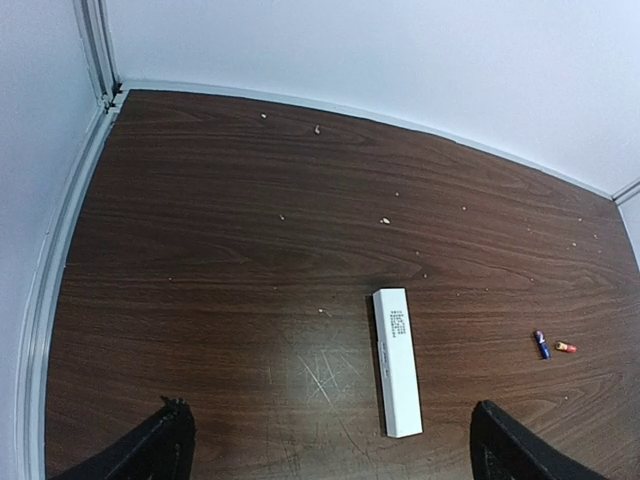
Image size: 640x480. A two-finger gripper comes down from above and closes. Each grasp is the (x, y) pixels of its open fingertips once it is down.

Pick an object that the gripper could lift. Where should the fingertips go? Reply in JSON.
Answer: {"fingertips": [[361, 363], [420, 361]]}

